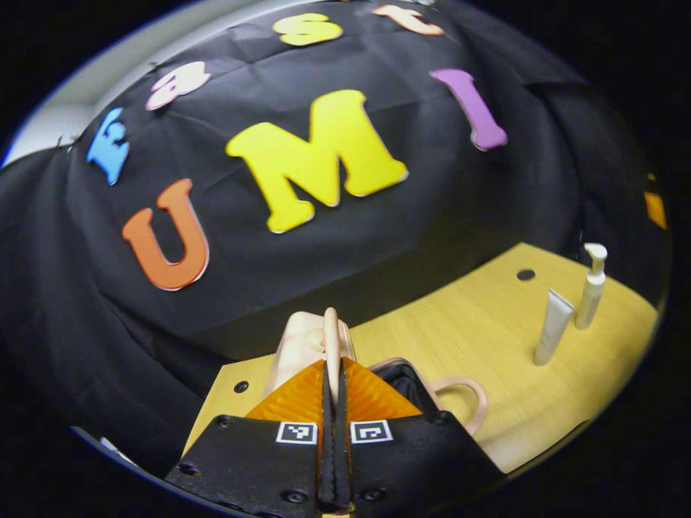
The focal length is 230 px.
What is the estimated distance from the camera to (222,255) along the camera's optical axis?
47.5 centimetres

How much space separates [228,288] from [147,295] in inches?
12.00

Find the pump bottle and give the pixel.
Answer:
(592, 287)

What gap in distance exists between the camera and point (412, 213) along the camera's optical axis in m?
0.472

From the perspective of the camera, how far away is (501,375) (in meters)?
0.264

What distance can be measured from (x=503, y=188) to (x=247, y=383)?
0.889m

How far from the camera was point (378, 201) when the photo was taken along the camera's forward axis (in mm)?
462

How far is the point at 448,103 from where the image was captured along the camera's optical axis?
1.292 feet

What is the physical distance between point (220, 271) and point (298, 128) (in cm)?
41.2

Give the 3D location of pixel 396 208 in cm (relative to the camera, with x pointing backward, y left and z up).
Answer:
(-46.8, -10.9, 12.3)

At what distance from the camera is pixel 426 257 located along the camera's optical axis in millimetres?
510

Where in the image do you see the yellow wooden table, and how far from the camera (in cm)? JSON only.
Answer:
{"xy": [473, 338], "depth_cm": 37.5}

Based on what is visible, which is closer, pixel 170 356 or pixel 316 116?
pixel 316 116

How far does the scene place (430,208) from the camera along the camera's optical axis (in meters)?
0.472

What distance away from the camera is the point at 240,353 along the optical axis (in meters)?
0.567

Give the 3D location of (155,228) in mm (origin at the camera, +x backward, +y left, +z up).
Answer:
(-436, 493, 93)

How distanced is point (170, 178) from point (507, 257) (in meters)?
0.951

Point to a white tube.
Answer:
[552,327]
